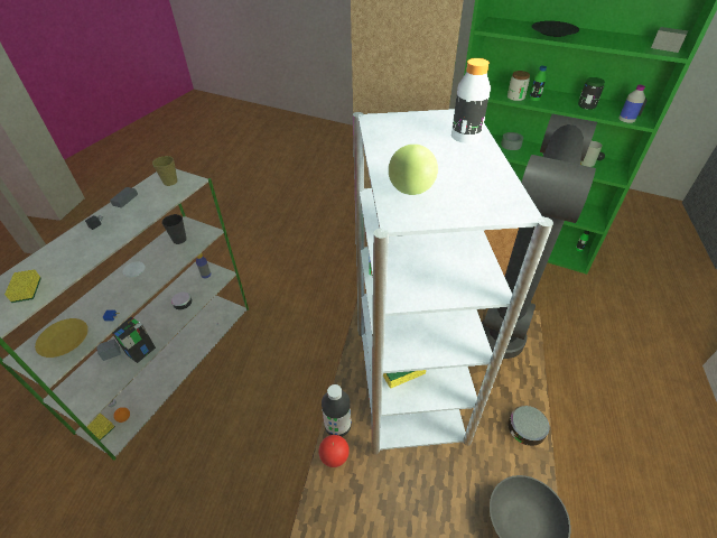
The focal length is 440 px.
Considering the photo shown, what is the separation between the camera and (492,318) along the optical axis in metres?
1.110

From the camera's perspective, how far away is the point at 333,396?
929mm

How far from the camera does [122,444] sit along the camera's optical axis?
184.9 cm

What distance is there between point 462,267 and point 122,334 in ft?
4.884

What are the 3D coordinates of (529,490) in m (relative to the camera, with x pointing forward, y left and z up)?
(0.915, -0.352, -0.456)

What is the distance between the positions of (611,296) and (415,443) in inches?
73.94

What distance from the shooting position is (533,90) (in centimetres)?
209.7

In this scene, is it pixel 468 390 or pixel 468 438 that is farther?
pixel 468 438

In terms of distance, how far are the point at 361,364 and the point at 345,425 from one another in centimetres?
19.7

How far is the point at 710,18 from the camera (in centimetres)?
160.1

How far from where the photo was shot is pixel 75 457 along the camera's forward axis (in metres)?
1.819

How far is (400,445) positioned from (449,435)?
11.6 cm

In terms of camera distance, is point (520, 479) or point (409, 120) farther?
point (520, 479)

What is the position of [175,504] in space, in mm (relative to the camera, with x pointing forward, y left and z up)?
(1686, 695, -895)

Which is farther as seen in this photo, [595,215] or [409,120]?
[595,215]

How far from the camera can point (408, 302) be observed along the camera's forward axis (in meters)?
0.681

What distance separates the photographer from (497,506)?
899mm
